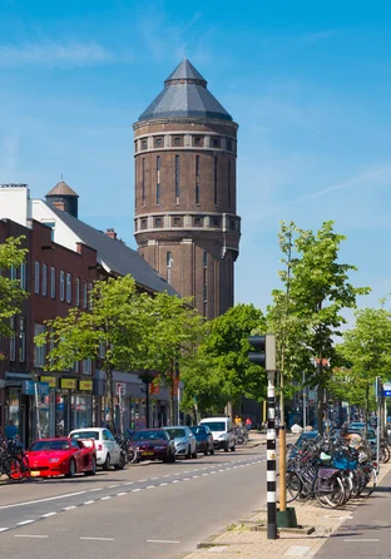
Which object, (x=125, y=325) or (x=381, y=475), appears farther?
(x=125, y=325)

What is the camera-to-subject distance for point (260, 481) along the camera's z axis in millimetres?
36809

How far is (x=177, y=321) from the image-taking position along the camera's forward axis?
72814 mm

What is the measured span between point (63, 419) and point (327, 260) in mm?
41847

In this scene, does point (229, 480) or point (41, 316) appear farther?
point (41, 316)

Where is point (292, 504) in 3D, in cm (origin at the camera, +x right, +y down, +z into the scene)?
(187, 433, 2551)

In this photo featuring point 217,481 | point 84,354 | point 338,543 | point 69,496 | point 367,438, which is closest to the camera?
point 338,543

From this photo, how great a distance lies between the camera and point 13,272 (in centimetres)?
6184

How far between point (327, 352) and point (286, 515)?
12.1m

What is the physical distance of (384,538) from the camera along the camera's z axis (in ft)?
61.5

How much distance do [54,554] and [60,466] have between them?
2220 cm

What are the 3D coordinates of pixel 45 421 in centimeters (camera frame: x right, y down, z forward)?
(-763, 725, 6719)

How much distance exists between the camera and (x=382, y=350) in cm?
5122

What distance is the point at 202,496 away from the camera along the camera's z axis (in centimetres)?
2940

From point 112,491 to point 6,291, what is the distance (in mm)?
8882

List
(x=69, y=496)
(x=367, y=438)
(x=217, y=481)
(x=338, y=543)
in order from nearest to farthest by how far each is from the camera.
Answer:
(x=338, y=543) < (x=69, y=496) < (x=217, y=481) < (x=367, y=438)

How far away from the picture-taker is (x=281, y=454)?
21165 mm

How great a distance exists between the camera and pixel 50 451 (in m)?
39.0

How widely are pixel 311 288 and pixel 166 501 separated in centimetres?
690

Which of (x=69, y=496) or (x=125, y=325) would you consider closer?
(x=69, y=496)

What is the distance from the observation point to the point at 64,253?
73054mm

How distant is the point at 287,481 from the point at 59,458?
13964mm

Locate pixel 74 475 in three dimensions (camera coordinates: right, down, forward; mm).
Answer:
(-3711, 6018, 40483)
